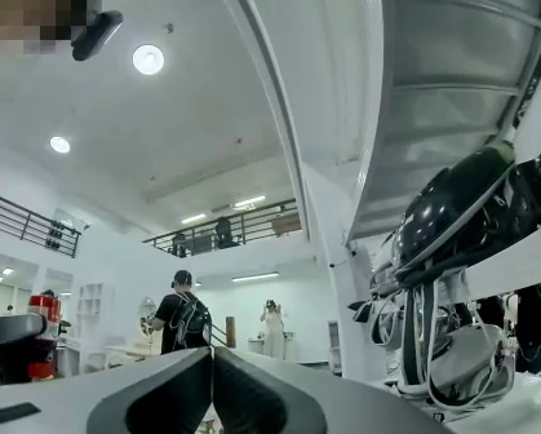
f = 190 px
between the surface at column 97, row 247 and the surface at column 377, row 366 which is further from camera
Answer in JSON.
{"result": "surface at column 97, row 247"}
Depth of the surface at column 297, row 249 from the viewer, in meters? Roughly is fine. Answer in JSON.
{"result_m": 4.1}
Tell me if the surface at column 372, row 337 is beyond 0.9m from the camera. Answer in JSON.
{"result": false}
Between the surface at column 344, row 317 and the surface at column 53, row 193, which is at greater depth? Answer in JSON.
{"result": "surface at column 53, row 193"}
